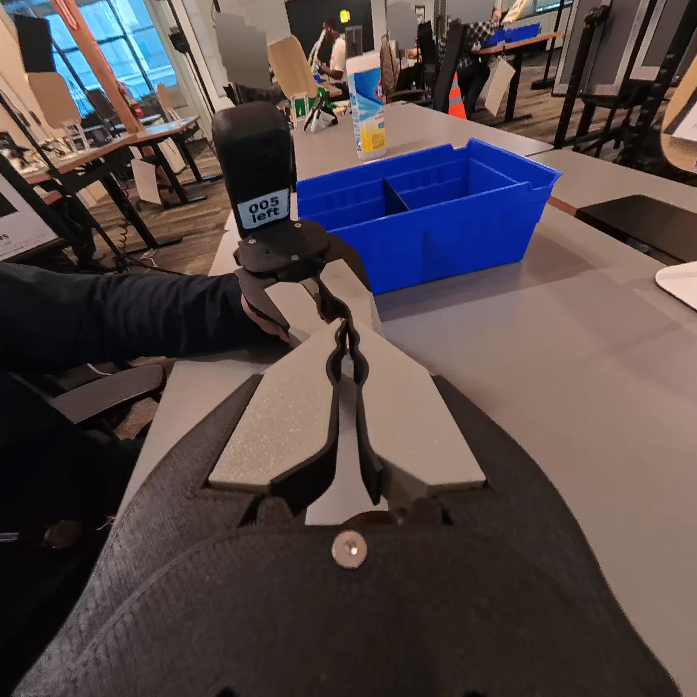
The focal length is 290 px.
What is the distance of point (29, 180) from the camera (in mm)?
1468

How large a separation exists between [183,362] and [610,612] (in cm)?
39.9

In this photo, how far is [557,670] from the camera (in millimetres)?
38

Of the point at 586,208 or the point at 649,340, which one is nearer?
the point at 649,340

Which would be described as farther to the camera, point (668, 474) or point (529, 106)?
point (529, 106)

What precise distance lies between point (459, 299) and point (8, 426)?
1.609ft

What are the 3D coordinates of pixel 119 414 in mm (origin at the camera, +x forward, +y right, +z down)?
(1370, -1071, 309)

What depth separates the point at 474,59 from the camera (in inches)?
134.38

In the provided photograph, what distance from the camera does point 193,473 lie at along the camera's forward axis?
6.6 cm

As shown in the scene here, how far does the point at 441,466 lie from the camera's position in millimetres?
68

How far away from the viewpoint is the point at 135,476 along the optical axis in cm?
26.1

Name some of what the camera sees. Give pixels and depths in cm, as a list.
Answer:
- blue divided bin (433, 233): 32.5 cm
- wipes canister (367, 105): 75.3 cm

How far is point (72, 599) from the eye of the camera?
0.27m

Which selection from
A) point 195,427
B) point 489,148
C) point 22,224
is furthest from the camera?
point 22,224

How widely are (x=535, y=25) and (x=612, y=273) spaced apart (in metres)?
4.83

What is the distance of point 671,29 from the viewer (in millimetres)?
560

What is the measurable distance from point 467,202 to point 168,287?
0.35 metres

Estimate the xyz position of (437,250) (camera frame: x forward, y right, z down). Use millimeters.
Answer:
(344, 105, -116)
